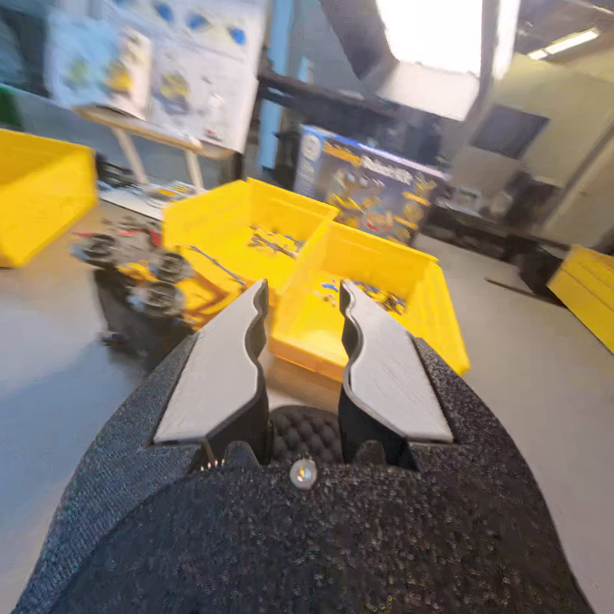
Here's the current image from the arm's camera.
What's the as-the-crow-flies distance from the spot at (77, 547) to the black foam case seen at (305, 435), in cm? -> 22.9 cm
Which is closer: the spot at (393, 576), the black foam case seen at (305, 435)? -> the spot at (393, 576)
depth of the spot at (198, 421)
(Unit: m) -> 0.065 m
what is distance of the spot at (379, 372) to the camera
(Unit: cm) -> 7.9 cm
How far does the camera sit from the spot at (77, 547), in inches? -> 1.8 in
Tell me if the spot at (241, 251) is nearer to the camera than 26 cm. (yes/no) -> no
